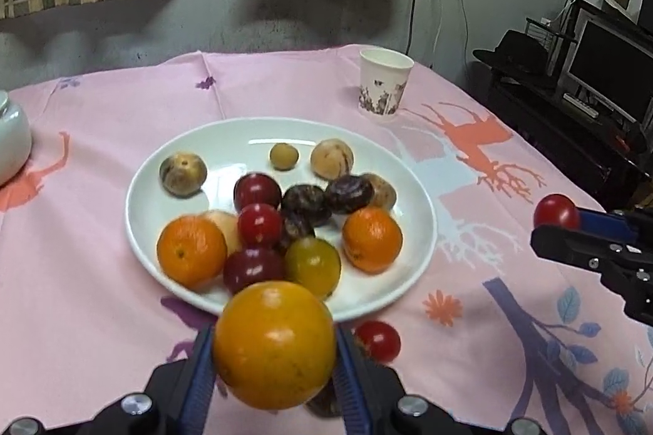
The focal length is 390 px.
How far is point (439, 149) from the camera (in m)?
0.432
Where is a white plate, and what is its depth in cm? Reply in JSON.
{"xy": [233, 148], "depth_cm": 38.3}
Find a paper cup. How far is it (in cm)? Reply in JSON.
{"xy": [385, 69], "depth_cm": 42.7}
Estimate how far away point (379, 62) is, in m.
0.423
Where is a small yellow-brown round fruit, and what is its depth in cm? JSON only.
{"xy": [285, 154], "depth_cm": 36.8}
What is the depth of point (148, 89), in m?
0.495
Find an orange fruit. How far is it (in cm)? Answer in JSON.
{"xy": [274, 335], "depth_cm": 9.8}
